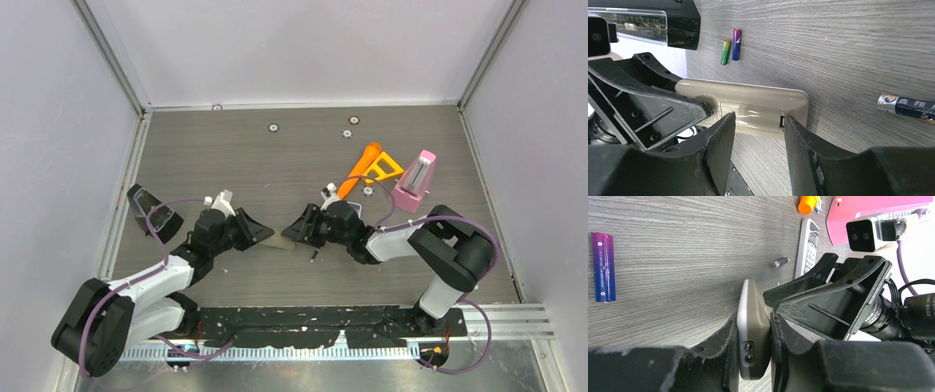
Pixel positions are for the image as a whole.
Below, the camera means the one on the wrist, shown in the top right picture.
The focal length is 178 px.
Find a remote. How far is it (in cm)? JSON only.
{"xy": [752, 98], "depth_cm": 15.3}
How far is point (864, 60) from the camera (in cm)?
11.5
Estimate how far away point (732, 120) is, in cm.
13.9
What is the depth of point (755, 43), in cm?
21.8
